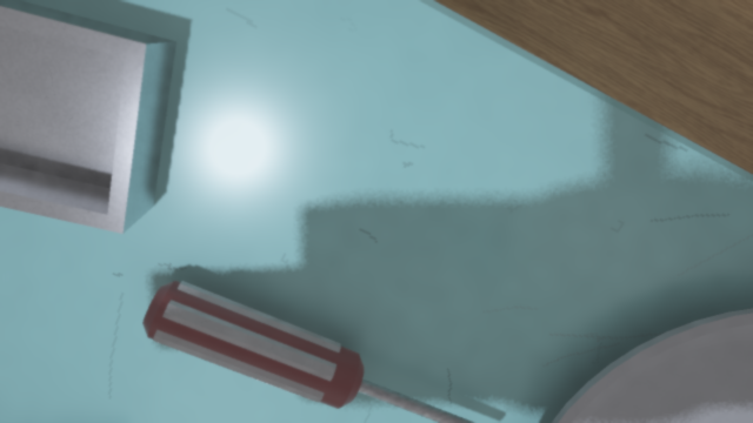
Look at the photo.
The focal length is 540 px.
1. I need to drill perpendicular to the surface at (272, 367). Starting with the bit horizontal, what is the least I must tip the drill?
83°
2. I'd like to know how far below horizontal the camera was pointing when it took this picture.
71°
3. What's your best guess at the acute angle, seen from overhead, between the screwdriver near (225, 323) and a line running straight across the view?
26°
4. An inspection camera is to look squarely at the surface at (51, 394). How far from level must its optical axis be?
90°
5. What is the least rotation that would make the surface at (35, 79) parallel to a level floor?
0°
